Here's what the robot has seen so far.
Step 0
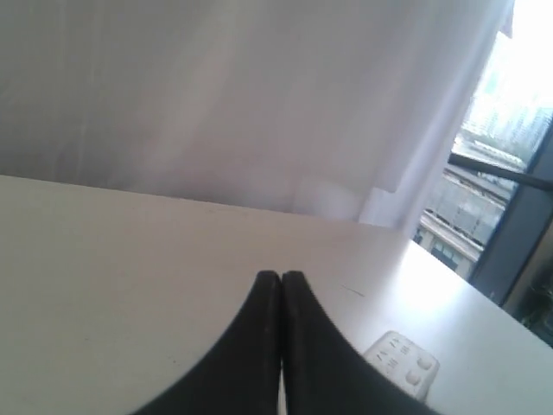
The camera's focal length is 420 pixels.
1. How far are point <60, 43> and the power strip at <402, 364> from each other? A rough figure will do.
It comes to 25 inches.
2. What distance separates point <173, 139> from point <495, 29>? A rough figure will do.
Straight line: 28 inches.
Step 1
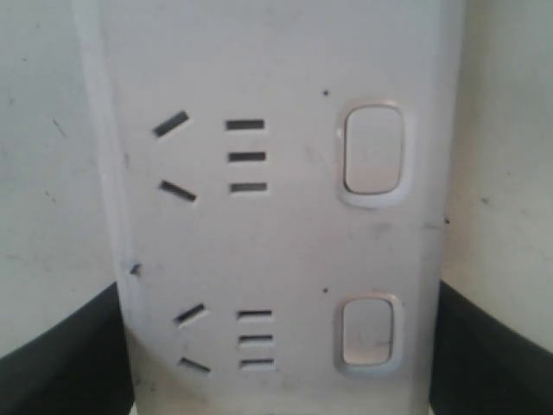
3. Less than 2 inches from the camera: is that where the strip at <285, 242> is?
no
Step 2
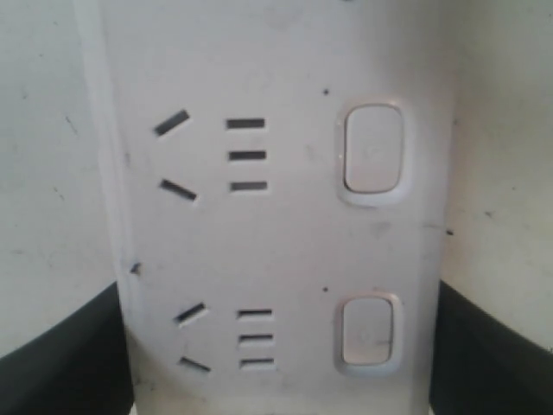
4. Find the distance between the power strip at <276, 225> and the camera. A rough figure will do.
3 inches from the camera.
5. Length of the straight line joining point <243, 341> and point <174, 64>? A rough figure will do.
2 inches
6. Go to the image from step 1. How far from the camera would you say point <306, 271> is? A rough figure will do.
3 inches.
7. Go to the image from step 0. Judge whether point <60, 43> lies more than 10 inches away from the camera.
yes
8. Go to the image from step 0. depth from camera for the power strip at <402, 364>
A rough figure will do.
17 inches.
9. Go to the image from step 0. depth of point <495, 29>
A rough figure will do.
Close to 36 inches.
